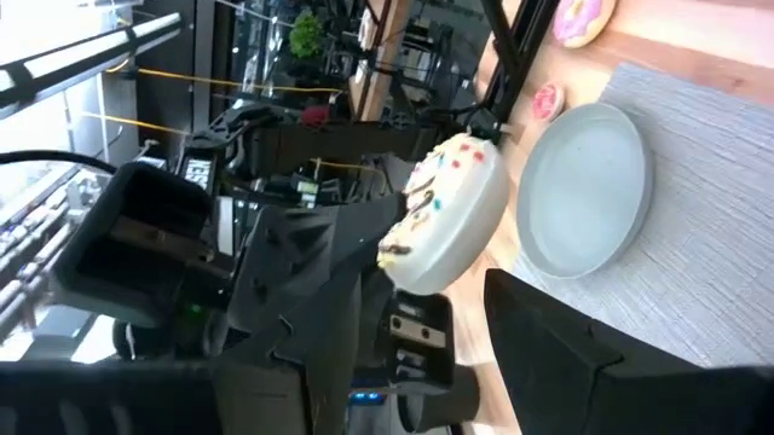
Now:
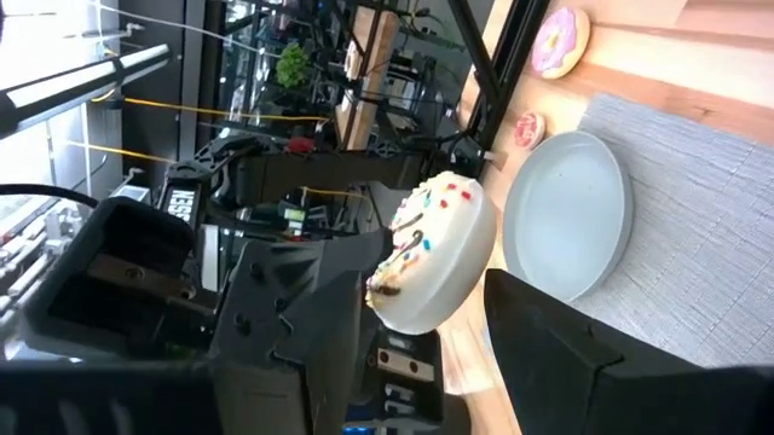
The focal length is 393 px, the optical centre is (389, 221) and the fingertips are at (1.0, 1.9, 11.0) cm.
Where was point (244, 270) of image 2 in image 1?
[260, 236]
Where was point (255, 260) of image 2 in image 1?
[271, 226]
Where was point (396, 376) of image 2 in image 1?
[408, 341]
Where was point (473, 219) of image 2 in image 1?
[485, 179]
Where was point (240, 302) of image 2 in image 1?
[256, 266]
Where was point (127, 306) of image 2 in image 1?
[148, 267]
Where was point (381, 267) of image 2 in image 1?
[393, 228]
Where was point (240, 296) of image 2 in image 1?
[256, 261]
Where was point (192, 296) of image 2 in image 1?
[210, 259]
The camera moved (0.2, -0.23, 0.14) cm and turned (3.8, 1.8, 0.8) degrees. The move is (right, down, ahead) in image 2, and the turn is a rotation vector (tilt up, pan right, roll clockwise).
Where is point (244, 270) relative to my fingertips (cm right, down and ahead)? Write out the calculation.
Match in image 1: (260, 236)
Lens distortion: small
Corrected for the turn = (260, 236) rotated by (-3.8, -1.8, -0.8) degrees = (246, 264)
Disparity in y = 264 - 270 = -6 px, too small to triangulate
Estimated depth ≈ 16.5 cm
Right of the camera = (x - centre x) · depth / focal length = (244 - 389) · 16.5 / 393 = -6.1 cm
Down from the camera = (y - centre y) · depth / focal length = (270 - 221) · 16.5 / 393 = 2.1 cm
From the fingertips = (right, down, depth) - fingertips = (-6.1, 2.1, 16.5) - (1.0, 1.9, 11.0) = (-7.1, 0.2, 5.5) cm
Would the fingertips close on that exact spot? no
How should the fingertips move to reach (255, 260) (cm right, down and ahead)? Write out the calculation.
Match in image 1: (271, 226)
Lens distortion: small
Corrected for the turn = (271, 226) rotated by (-3.8, -1.8, -0.8) degrees = (257, 254)
Disparity in y = 254 - 260 = -6 px, too small to triangulate
Estimated depth ≈ 17.0 cm
Right of the camera = (x - centre x) · depth / focal length = (255 - 389) · 17.0 / 393 = -5.8 cm
Down from the camera = (y - centre y) · depth / focal length = (260 - 221) · 17.0 / 393 = 1.7 cm
From the fingertips = (right, down, depth) - fingertips = (-5.8, 1.7, 17.0) - (1.0, 1.9, 11.0) = (-6.8, -0.2, 6.0) cm
Would the fingertips close on that exact spot? no
